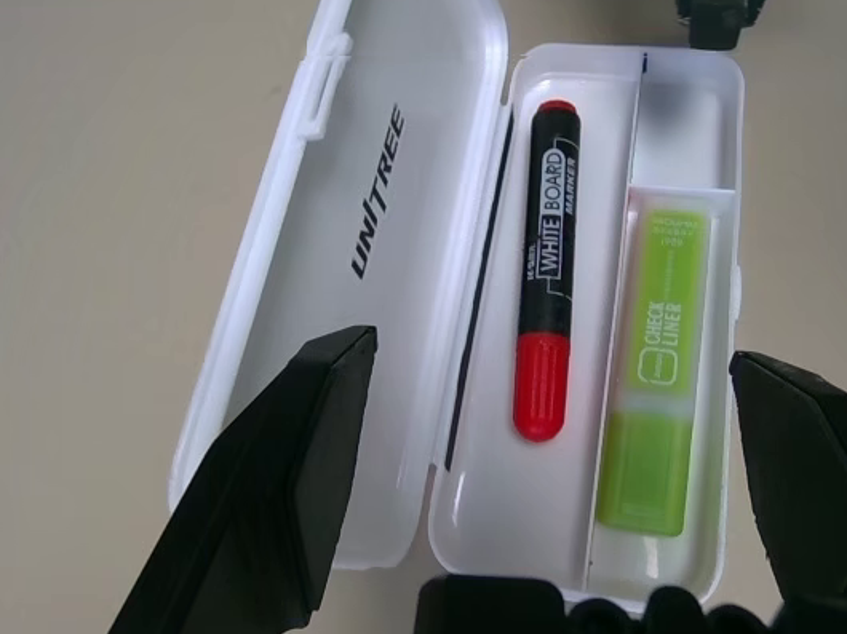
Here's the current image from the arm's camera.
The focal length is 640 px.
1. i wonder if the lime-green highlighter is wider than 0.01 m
Yes
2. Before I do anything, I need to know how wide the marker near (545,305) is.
Edge to edge, the marker near (545,305) spans 0.016 m.
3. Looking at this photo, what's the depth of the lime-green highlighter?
The lime-green highlighter sits 0.193 m from the camera.
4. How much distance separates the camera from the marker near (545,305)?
The depth of the marker near (545,305) is 0.207 m.
